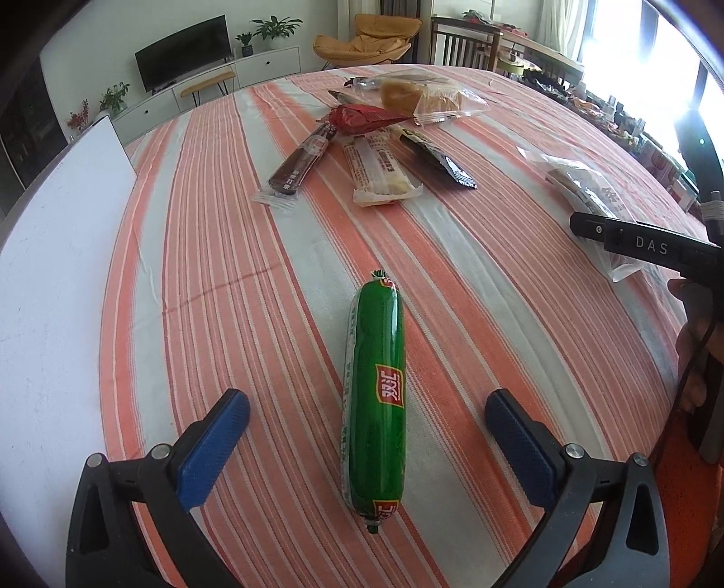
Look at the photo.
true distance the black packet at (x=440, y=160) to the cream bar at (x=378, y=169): 4.5 cm.
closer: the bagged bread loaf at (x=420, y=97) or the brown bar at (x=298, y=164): The brown bar.
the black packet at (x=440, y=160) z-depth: 16.9 cm.
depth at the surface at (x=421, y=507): 9.0 cm.
